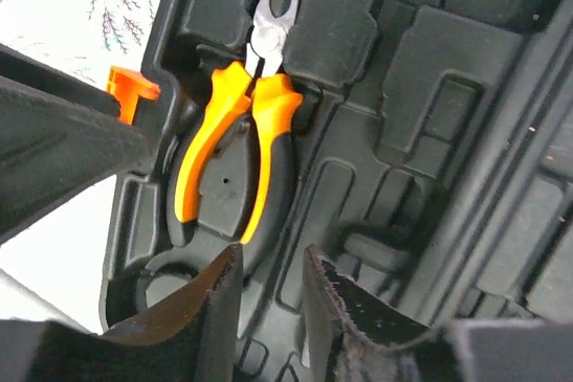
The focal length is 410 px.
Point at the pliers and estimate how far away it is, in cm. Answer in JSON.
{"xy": [255, 84], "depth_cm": 17.9}
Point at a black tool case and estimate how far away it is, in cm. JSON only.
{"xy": [445, 67], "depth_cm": 15.6}
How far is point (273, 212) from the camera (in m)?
0.19
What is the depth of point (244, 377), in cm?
22.5
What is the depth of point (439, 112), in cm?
16.2
